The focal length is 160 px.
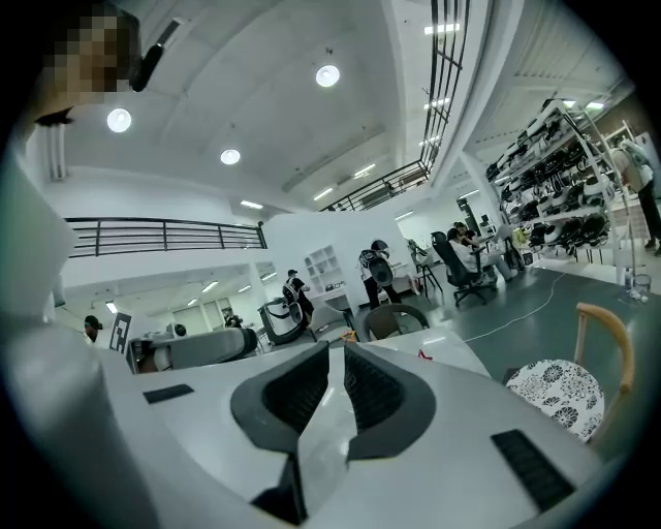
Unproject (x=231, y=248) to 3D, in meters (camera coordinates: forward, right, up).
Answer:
(4.129, -3.020, 0.528)

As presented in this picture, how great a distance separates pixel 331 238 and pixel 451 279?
296.9 centimetres

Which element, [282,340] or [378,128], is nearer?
[282,340]

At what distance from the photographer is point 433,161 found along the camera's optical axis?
3891 millimetres

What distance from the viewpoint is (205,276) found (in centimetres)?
359.7

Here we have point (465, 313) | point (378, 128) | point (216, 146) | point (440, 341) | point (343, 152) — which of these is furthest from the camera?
point (343, 152)

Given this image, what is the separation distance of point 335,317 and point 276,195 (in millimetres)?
6741

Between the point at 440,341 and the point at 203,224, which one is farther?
the point at 203,224

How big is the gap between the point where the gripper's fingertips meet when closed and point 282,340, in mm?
3932

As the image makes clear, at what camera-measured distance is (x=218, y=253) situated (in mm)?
3465

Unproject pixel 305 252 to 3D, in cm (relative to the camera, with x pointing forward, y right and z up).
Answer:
(440.3, -81.7, 39.1)

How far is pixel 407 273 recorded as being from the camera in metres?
3.259

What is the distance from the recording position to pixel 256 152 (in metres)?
4.358

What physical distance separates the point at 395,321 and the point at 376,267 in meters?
1.064

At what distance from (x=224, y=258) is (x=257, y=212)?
3.875 meters

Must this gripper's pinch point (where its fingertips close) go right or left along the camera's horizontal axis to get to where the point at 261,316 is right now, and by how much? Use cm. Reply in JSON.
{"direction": "left", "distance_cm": 177.8}

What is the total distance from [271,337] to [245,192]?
17.243 feet

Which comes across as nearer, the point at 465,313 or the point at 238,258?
the point at 465,313

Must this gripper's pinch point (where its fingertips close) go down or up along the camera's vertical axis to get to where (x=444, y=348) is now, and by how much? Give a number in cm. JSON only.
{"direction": "down", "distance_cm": 22.9}

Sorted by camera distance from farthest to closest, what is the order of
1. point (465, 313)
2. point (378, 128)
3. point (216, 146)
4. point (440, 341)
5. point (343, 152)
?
point (343, 152) > point (378, 128) > point (216, 146) > point (465, 313) > point (440, 341)

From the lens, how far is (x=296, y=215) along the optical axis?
446.5cm

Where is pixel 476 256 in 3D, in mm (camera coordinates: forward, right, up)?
(1610, 1863, 125)

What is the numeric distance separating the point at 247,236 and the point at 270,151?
314.3cm

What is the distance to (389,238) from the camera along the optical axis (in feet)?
11.961

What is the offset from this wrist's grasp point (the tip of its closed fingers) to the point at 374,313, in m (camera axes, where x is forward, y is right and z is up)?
(1.232, 0.371, -0.371)

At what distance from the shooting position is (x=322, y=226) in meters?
4.187

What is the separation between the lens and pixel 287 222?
4.604 m
